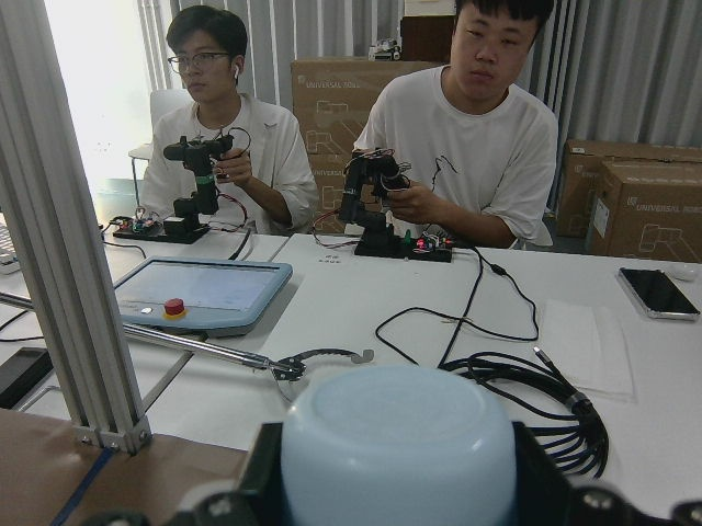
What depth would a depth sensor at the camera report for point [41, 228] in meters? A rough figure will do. About 0.38 m
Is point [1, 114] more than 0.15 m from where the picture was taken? Yes
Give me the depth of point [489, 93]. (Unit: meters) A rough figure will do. About 1.21 m
